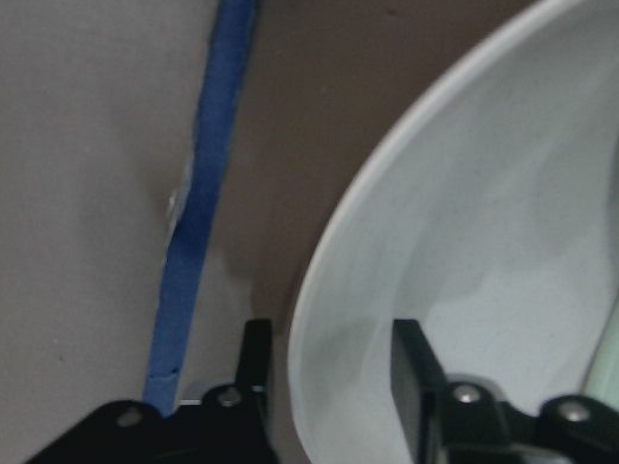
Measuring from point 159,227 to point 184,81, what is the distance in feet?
0.130

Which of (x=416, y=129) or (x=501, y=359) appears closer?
(x=416, y=129)

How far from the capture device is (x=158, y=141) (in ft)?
0.425

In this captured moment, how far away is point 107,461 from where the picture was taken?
10.0 centimetres

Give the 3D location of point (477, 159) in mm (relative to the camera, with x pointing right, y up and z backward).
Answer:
(41, 18, -135)

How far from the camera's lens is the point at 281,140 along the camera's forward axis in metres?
0.133

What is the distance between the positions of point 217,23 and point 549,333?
0.135 metres

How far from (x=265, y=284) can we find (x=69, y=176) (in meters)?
0.059

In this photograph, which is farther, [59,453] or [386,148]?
[386,148]

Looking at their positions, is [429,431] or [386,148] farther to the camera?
[386,148]

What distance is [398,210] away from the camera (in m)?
0.139

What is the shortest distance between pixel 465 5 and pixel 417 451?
0.317 ft

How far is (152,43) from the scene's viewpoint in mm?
117

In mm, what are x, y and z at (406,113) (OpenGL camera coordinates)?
(23, 29, -134)

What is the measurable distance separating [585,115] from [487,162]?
0.082 ft

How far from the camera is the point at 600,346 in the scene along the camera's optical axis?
0.180 m

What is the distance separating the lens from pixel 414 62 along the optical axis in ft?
0.416

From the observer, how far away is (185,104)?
126mm

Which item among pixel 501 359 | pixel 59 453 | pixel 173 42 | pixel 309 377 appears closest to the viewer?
pixel 59 453

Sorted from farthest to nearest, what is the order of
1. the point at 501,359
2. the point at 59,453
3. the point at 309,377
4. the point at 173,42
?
1. the point at 501,359
2. the point at 309,377
3. the point at 173,42
4. the point at 59,453

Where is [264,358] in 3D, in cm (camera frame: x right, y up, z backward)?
(-1.0, -2.9, -12.8)

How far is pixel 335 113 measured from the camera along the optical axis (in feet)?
0.430
